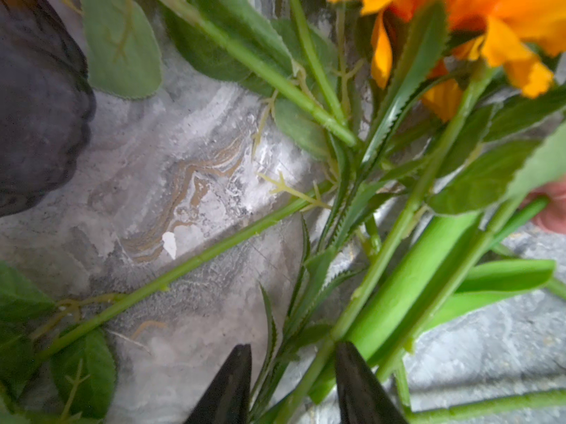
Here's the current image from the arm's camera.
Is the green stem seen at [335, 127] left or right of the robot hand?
Right, no doubt.

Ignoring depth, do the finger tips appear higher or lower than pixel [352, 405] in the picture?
The finger tips are higher in the picture.

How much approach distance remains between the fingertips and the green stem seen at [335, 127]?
About 0.031 meters.

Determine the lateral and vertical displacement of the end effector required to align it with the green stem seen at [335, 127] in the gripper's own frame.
Move 0.016 meters to the right and 0.076 meters up.

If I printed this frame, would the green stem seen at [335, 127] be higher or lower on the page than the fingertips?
The green stem seen at [335, 127] is higher in the frame.

